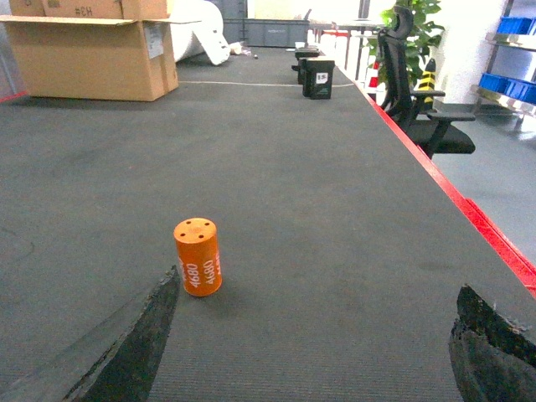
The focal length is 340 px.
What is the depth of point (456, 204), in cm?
59.3
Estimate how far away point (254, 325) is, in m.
0.36
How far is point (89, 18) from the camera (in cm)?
105.8
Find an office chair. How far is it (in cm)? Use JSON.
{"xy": [397, 72], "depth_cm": 183.9}
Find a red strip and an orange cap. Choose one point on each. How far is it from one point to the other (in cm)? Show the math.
Red strip: at (469, 214), depth ≈ 56.1 cm
Orange cap: at (197, 256), depth ≈ 35.6 cm
Offset across the image ≈ 40.9 cm
Depth offset = 56.1 − 35.6 = 20.5 cm
Total distance = √(offset across the image² + depth offset²) = √(40.9² + 20.5²) = 45.7 cm
